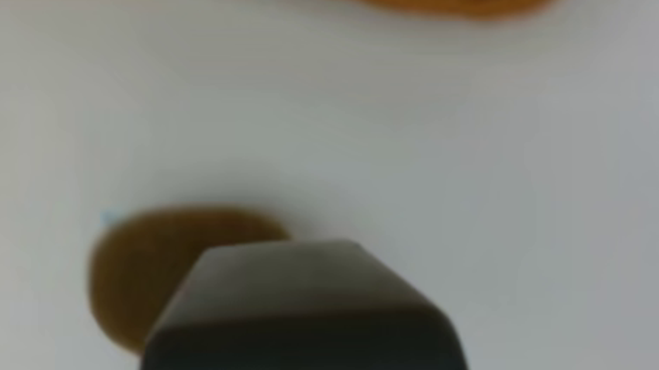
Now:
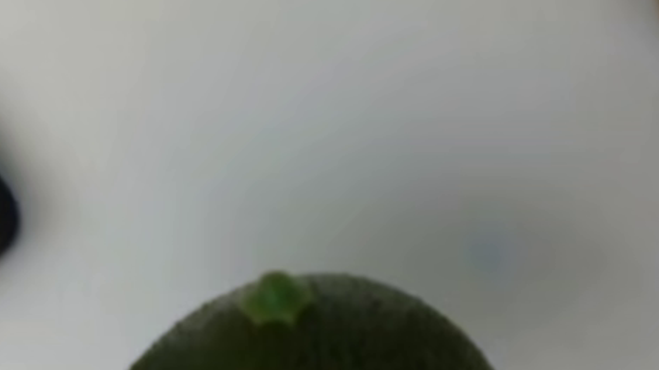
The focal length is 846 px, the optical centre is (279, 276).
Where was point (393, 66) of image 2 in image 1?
[2, 331]
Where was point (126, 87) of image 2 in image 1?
out of view
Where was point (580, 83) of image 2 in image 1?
[88, 328]
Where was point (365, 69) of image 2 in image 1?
out of view
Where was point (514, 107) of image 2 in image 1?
[62, 342]
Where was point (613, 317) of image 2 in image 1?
out of view
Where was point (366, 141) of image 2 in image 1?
out of view
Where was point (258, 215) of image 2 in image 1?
out of view
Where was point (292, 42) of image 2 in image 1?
out of view
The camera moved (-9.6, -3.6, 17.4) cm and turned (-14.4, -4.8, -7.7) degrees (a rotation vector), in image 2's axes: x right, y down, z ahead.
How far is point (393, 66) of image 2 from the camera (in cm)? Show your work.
In image 1: (2, 331)
Lens distortion: small
With the camera's turn undone = (2, 331) rotated by (14.4, 4.8, 7.7) degrees = (83, 85)
Disparity in x = 83 − 393 = -310 px
Pixels from centre = 83 − 279 = -196 px
Depth = (focal length × move right − pixels from centre × move ahead) / disparity = (846 × (-9.6) − (-196) × 17.4) / (-310) = (-8121.6 − (-3410.4)) / (-310) = -4711.2 / (-310) = 15.2 cm
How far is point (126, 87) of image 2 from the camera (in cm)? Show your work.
In image 1: out of view, so can't triangulate
Depth by eye ≈ 16.3 cm
